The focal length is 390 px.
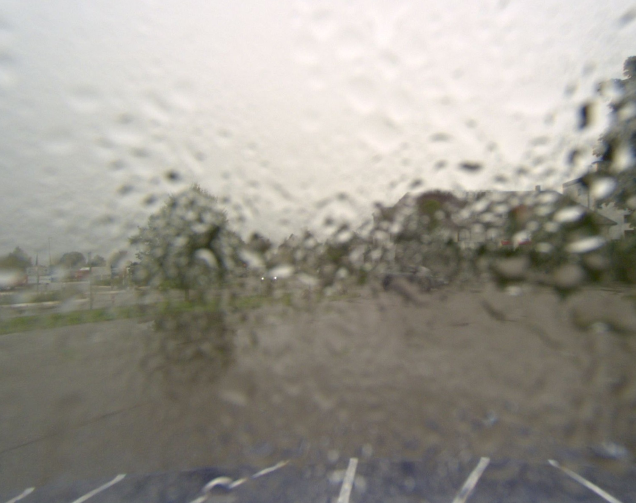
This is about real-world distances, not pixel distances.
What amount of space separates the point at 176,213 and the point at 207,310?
5706 mm

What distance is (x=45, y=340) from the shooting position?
9418mm

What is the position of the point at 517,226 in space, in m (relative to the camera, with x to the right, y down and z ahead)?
(28.47, -3.57, 52.74)

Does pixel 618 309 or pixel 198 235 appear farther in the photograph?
pixel 198 235

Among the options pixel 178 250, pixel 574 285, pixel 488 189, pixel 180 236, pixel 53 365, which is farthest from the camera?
pixel 488 189

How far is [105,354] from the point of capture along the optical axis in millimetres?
7711

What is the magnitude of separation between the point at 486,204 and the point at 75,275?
75554 mm

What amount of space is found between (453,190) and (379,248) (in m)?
16.9

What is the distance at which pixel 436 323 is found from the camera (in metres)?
9.85

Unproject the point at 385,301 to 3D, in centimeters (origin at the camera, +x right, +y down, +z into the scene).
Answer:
(296, 215, 1638)

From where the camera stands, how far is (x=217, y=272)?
768 inches

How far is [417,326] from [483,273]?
24933 millimetres

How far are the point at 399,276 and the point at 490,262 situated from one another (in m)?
12.6

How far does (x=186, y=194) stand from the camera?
1887 cm

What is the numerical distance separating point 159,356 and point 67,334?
423cm

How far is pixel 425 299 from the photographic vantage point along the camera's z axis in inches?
647

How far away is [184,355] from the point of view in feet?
24.4

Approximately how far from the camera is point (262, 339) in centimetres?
871

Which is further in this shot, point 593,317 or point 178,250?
point 178,250

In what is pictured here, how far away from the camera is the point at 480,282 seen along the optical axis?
3071 centimetres

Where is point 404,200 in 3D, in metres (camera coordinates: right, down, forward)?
(13.26, -7.51, 57.68)

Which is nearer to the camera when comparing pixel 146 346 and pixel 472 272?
pixel 146 346

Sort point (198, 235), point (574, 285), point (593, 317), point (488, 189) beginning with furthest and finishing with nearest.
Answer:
point (488, 189)
point (574, 285)
point (198, 235)
point (593, 317)
